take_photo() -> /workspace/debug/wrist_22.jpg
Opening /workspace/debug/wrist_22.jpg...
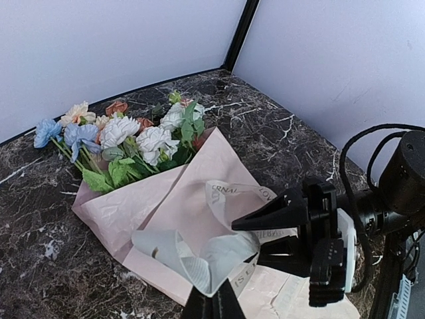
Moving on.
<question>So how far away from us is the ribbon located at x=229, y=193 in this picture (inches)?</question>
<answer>12.9 in</answer>
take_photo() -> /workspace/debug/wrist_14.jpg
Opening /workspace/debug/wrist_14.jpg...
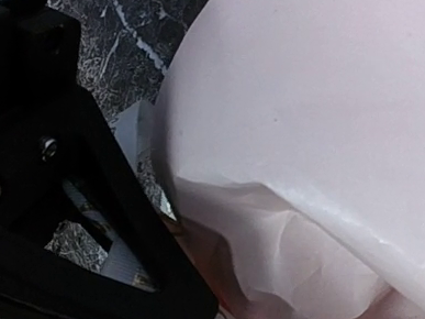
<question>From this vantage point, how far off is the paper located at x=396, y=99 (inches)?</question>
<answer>2.4 in</answer>
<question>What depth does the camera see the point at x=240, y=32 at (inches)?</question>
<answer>3.5 in</answer>
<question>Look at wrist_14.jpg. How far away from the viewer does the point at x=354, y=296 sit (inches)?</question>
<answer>3.2 in</answer>
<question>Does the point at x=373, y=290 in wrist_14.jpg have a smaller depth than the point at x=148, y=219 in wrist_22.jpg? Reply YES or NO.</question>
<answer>YES</answer>
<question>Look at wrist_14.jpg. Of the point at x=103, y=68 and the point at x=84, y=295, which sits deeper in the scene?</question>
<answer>The point at x=103, y=68</answer>
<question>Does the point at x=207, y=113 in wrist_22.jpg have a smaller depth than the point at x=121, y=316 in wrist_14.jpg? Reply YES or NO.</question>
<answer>NO</answer>
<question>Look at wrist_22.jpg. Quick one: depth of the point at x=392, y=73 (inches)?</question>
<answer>18.5 in</answer>
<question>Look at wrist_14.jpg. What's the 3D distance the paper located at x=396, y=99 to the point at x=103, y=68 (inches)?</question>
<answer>9.6 in</answer>
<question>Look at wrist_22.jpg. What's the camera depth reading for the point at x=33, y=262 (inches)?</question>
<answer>8.7 in</answer>
